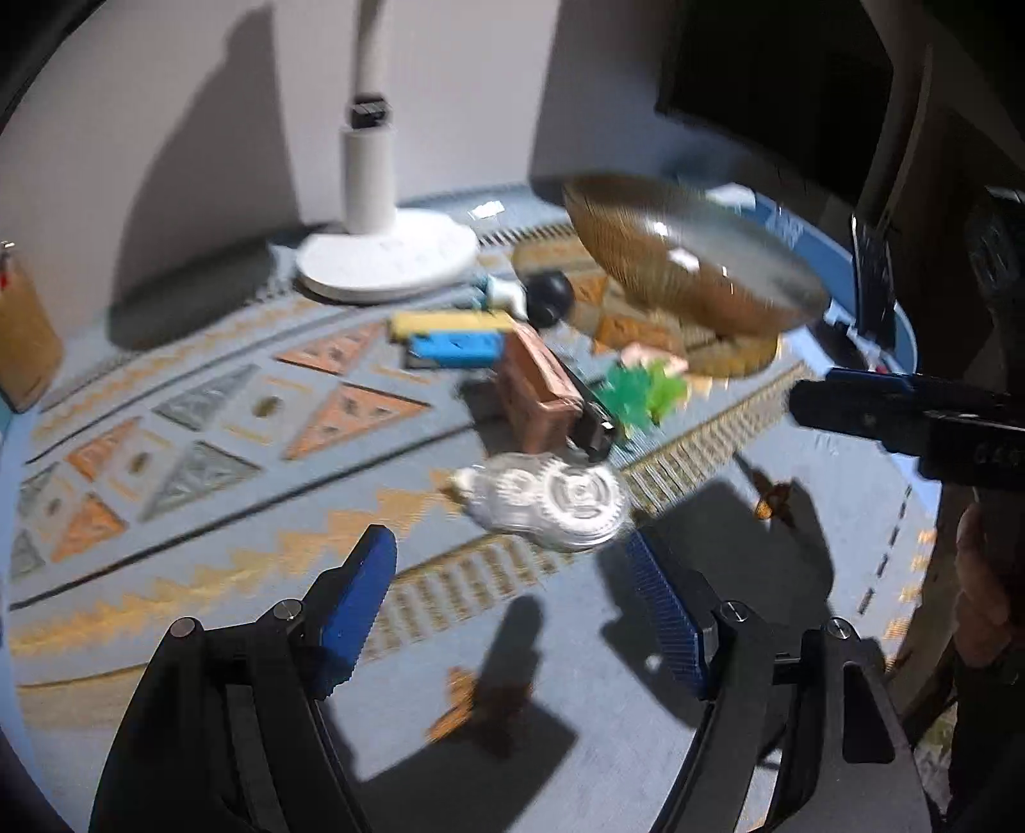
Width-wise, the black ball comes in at 3.2 cm.
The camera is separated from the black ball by 25.0 cm.
